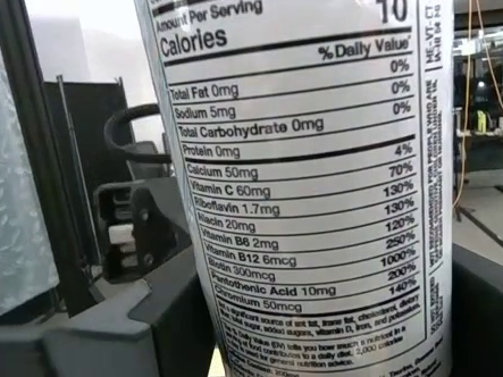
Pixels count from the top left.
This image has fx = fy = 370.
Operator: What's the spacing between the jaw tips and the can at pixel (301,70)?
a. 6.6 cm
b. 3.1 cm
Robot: a
